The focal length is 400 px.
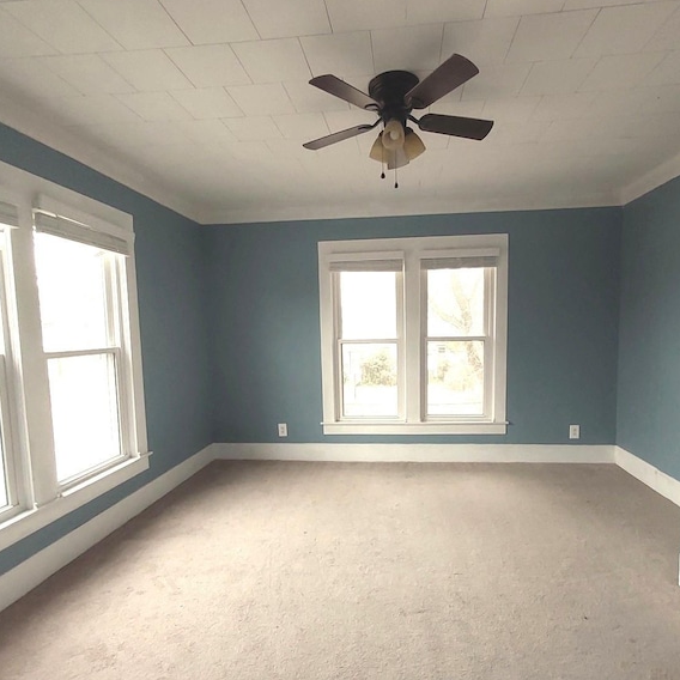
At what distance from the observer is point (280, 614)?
183cm

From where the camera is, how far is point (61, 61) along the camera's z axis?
179 centimetres

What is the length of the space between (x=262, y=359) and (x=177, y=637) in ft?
8.55

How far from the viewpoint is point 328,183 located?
10.8 feet

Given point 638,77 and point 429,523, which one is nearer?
point 638,77

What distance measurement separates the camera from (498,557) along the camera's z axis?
2.22 metres

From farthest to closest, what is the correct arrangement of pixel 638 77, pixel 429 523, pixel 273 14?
pixel 429 523 > pixel 638 77 > pixel 273 14

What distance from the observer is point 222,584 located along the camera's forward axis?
207 cm

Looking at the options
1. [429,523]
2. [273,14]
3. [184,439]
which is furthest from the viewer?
[184,439]

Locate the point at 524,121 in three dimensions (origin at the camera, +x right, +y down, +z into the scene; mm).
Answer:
(1054, -1237, 2255)

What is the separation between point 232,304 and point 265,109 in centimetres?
222

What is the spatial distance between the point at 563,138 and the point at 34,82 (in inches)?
112

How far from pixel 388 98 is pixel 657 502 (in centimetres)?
330

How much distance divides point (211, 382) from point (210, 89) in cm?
280

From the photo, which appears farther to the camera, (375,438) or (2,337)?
(375,438)

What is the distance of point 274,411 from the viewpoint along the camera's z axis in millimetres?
4061

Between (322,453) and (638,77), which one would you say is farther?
(322,453)

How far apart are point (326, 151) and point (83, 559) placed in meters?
2.93

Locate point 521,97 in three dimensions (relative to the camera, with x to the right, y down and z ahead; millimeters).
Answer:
(921, -1223, 2013)

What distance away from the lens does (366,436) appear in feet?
12.9

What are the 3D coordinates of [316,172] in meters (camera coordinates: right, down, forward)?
(-0.17, -1.25, 3.04)

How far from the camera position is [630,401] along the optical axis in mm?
3372

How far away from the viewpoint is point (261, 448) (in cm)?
408
